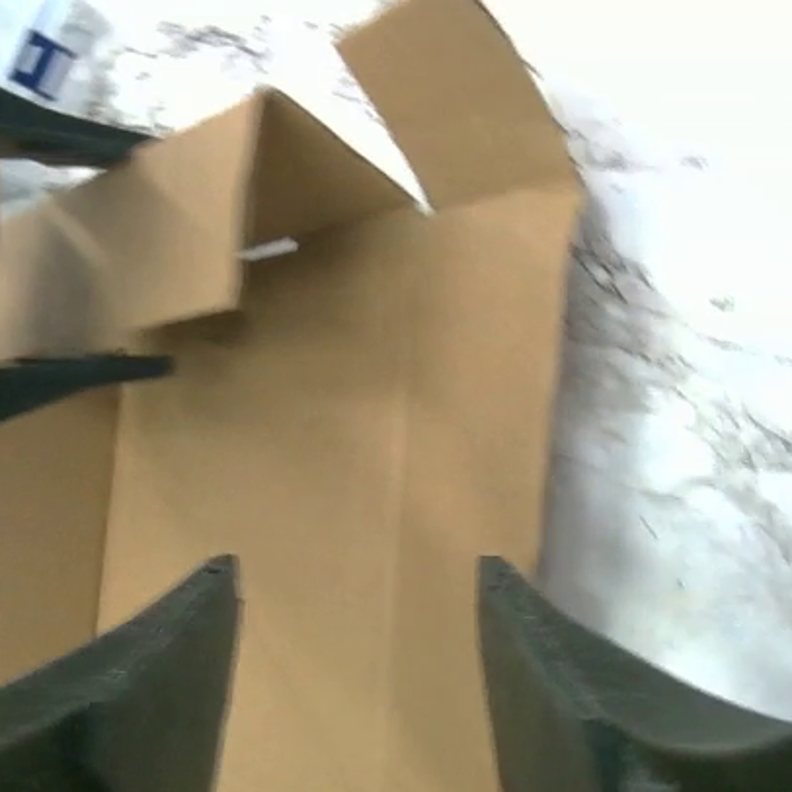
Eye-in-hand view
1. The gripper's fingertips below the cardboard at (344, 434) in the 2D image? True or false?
true
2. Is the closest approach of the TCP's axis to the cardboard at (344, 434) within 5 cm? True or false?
false
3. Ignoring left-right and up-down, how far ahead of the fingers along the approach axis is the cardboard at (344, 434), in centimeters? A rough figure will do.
about 10 cm
